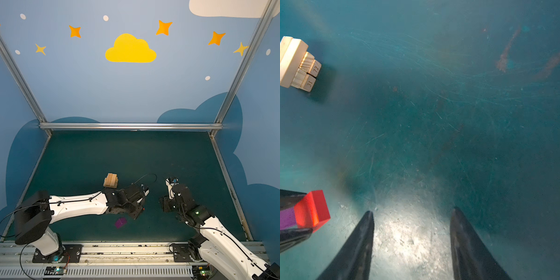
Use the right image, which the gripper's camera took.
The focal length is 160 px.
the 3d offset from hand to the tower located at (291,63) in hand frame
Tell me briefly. It's 17.6 centimeters to the left, 6.2 centimeters up and 20.5 centimeters forward.
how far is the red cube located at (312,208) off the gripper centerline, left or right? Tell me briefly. From here, 9.0 centimeters to the left.
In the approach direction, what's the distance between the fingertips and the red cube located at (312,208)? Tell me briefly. About 4.4 centimeters, forward only.
